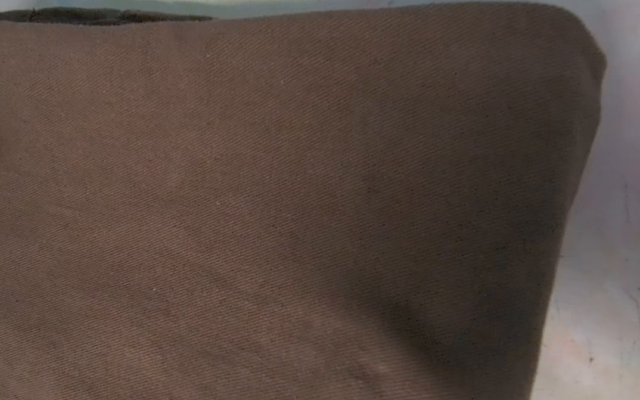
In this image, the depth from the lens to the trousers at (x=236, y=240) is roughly 182 mm.
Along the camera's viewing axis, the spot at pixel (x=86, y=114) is 200 mm out.
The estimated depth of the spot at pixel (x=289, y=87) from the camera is 196 mm.
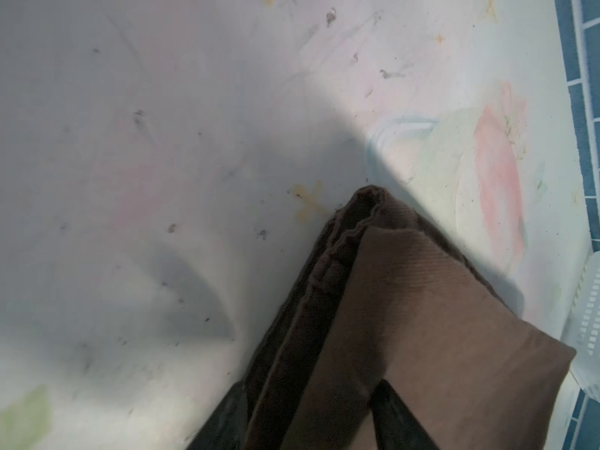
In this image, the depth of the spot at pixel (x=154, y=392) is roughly 100 mm.
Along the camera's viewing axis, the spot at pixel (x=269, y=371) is 104 mm out.
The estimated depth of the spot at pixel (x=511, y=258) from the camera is 272 mm.
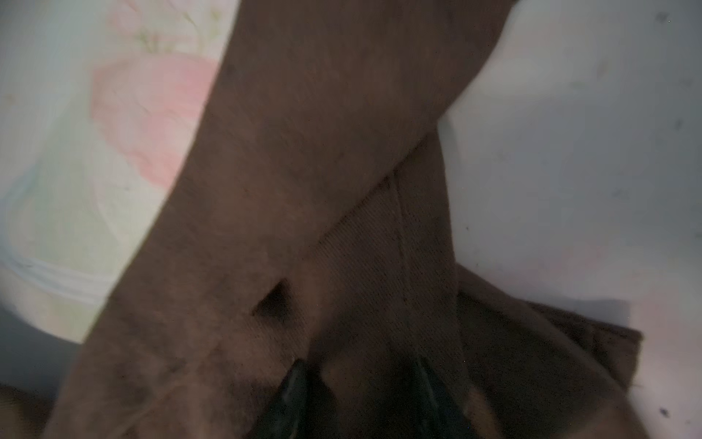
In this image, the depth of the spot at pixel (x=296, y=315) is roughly 107 mm.
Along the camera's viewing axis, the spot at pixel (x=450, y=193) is 105 mm out.
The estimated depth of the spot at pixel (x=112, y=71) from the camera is 139 mm.
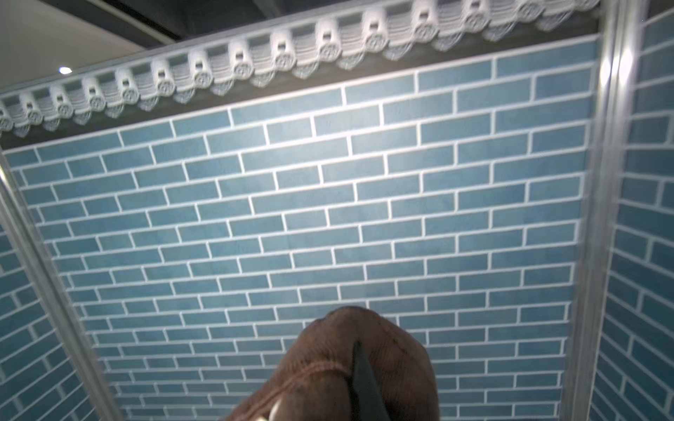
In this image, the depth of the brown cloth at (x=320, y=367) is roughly 71 mm.
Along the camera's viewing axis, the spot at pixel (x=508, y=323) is 487 mm out.
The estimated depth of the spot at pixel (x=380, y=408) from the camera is 63 mm.
